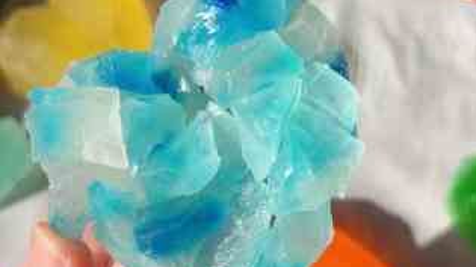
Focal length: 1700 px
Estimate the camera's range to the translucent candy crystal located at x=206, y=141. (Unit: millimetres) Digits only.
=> 455
